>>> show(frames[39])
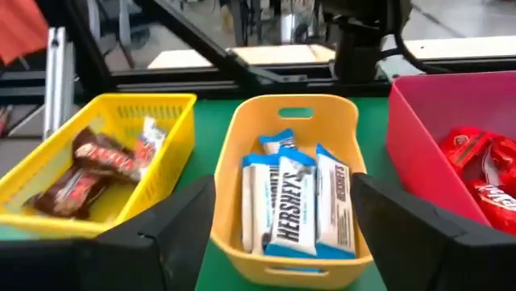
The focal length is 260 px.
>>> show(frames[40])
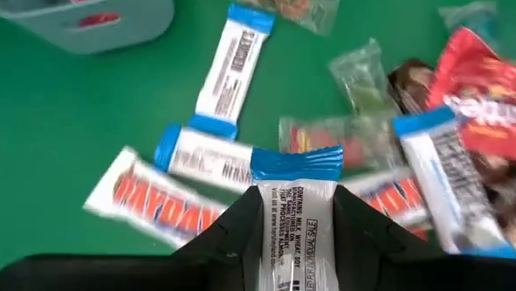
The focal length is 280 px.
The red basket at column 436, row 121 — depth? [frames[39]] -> It's 10.3 inches away.
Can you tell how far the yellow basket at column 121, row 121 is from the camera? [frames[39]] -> Maybe 11.2 inches.
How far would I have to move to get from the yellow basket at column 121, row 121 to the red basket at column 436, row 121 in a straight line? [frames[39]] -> Just about 12.9 inches.
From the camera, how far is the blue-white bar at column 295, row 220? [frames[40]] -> The camera is 3.5 inches from the blue-white bar at column 295, row 220.
